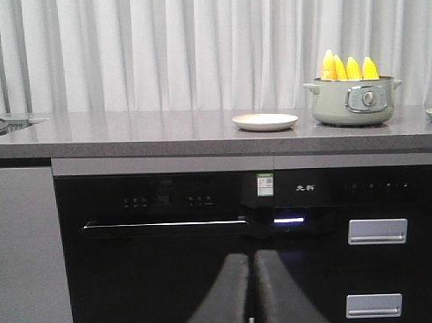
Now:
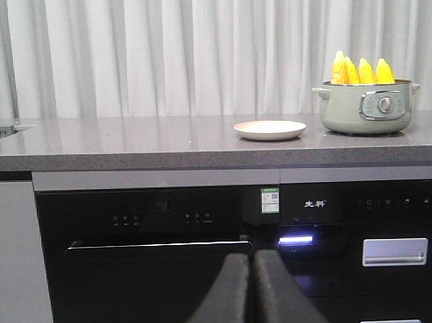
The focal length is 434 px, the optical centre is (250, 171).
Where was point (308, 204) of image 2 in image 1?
[299, 188]
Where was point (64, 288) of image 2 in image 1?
[79, 264]
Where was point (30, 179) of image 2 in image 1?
[49, 164]
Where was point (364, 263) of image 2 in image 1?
[350, 242]
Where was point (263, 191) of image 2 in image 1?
[259, 176]
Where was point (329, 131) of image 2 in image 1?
[319, 123]
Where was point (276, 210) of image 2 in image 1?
[270, 193]
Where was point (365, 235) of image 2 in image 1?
[351, 216]
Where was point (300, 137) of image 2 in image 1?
[292, 128]
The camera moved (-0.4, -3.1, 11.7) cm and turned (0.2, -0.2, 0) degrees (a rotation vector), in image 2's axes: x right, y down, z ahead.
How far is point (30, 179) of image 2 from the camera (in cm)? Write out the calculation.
In image 1: (49, 164)
Lens distortion: small
With the camera's turn undone = (49, 164) rotated by (-0.2, 0.2, 0) degrees = (51, 166)
Shift in x = 51 - 30 = 21 px
Pixels from centre = 51 - 250 = -199 px
Depth = (focal length * move right - pixels from centre * move ahead) / shift = (434 * (-0.4) - (-199) * 11.7) / 21 = (-173.6 - (-2328.3)) / 21 = 2154.7 / 21 = 102.6 cm
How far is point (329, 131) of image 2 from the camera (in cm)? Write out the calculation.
In image 1: (319, 123)
Lens distortion: small
With the camera's turn undone = (319, 123) rotated by (-0.2, 0.2, 0) degrees = (321, 125)
Shift in x = 321 - 329 = -8 px, too small to triangulate
Estimated depth: about 122.5 cm
